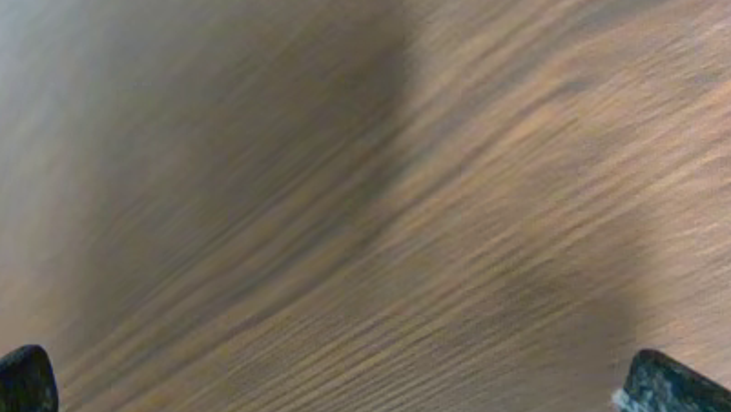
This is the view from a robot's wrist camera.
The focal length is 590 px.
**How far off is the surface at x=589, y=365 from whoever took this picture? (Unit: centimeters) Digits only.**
13.7

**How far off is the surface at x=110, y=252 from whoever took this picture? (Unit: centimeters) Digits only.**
23.0

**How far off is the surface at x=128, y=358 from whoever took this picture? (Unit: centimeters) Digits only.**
22.4

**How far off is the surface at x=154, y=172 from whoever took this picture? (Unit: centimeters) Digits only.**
21.6

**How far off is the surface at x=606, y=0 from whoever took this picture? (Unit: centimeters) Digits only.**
13.3

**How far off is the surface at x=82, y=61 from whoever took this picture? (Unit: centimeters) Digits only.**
24.0

